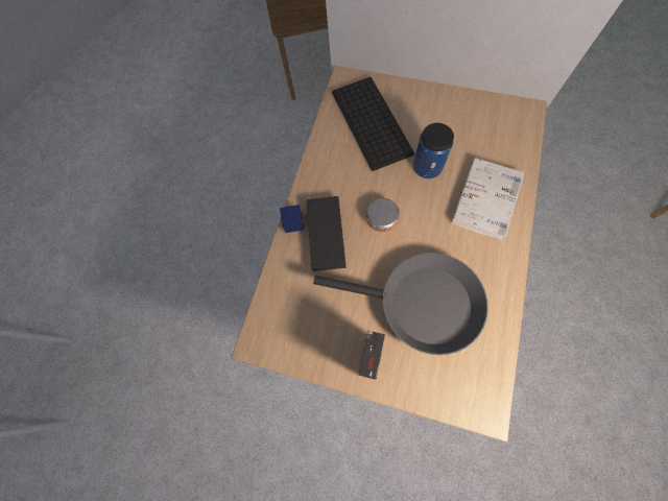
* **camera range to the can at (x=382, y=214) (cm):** 93.3
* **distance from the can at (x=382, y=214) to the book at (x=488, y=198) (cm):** 27.8
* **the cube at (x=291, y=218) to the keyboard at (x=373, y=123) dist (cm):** 38.0
